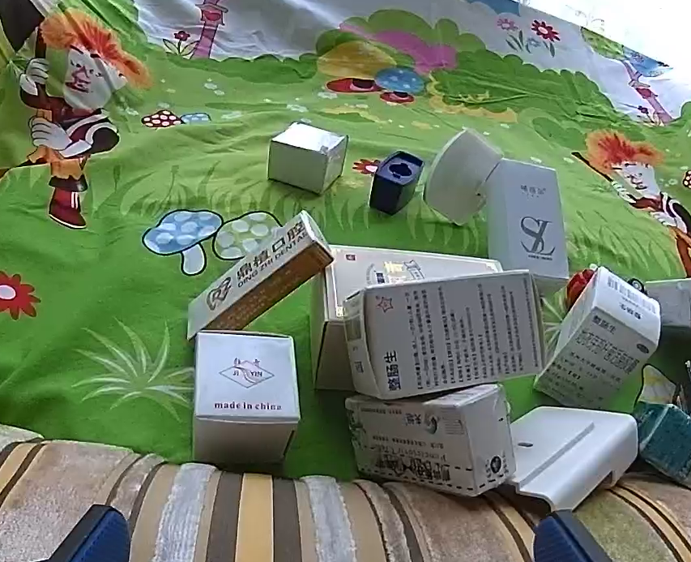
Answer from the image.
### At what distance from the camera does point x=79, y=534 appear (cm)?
It's about 8.3 centimeters away.

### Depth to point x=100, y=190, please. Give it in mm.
I'd estimate 318 millimeters.

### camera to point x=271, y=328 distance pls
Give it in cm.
Point x=271, y=328 sits about 26.1 centimeters away.

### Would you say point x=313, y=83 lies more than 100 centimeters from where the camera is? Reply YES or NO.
NO

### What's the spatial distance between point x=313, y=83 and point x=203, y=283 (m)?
About 0.326 meters, straight-line.

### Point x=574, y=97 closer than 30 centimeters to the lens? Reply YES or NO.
NO

